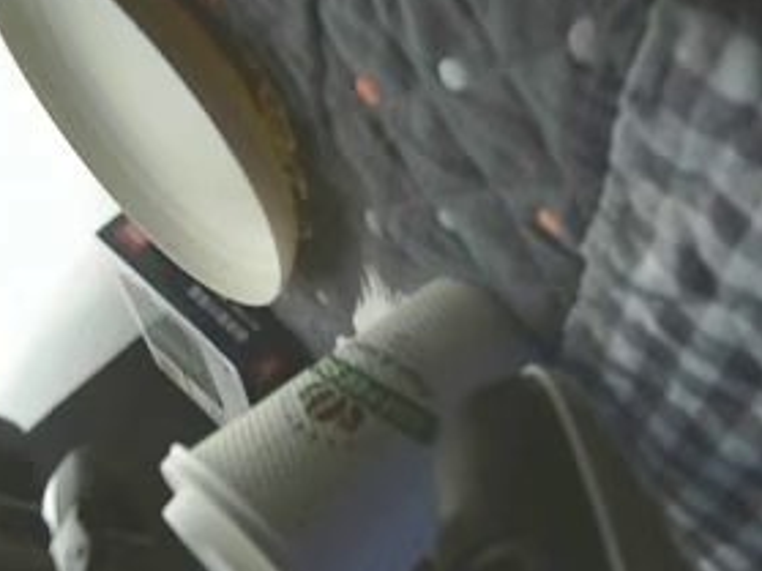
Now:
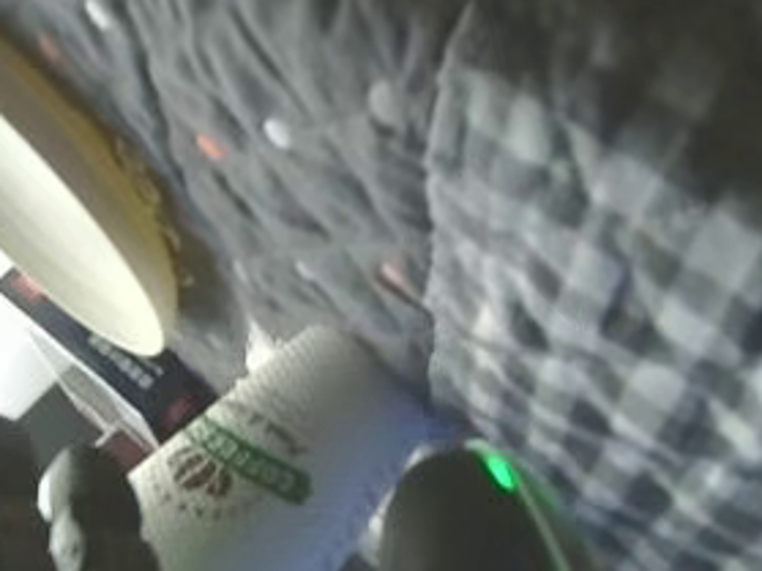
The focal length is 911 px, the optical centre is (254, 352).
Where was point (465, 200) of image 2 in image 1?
[656, 140]
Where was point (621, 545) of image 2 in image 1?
[746, 505]
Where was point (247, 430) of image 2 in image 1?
[378, 369]
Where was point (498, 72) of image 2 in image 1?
[714, 10]
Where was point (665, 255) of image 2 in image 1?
out of view
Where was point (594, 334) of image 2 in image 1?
out of view
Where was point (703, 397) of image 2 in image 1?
out of view
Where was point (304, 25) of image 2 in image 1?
out of view
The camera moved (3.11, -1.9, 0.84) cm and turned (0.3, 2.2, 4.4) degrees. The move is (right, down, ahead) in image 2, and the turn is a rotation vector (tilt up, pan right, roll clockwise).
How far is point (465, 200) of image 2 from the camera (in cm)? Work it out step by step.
Match in image 1: (656, 140)
Lens distortion: small
Without the rotation = (656, 140) rotated by (-0.3, -2.2, -4.4) degrees = (598, 120)
Shift in x = 598 - 465 = 133 px
Pixels from centre = 598 - 254 = 344 px
Depth = (focal length * move right - pixels from centre * move ahead) / shift = (911 * 3.11 - 344 * 0.84) / 133 = (2833.21 - 288.96) / 133 = 2544.25 / 133 = 19.1 cm
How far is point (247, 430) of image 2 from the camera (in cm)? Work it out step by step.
Match in image 1: (378, 369)
Lens distortion: small
Without the rotation = (378, 369) rotated by (-0.3, -2.2, -4.4) degrees = (344, 365)
Shift in x = 344 - 247 = 97 px
Pixels from centre = 344 - 254 = 90 px
Depth = (focal length * move right - pixels from centre * move ahead) / shift = (911 * 3.11 - 90 * 0.84) / 97 = (2833.21 - 75.6) / 97 = 2757.61 / 97 = 28.4 cm
